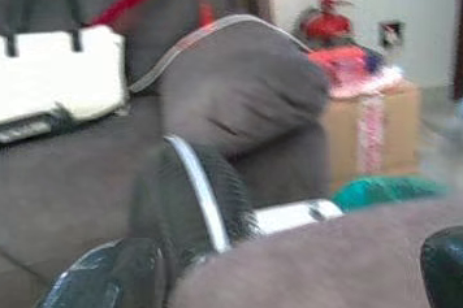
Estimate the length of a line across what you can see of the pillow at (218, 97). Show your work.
Physical size ≈ 25.1 cm
Edges: (164, 122), (306, 57)
Apparent size = √((306 − 164)² + (122 − 57)²) = 156 px
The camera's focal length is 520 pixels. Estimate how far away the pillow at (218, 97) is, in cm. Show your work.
Depth = focal length × physical size / apparent size = 520 × 25.1 / 156 = 83.7 cm
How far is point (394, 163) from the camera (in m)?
1.13
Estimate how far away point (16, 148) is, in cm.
92.4
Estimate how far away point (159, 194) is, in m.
0.59
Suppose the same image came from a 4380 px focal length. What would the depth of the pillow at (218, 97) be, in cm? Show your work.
Depth = focal length × physical size / apparent size = 4380 × 25.1 / 156 = 704.7 cm
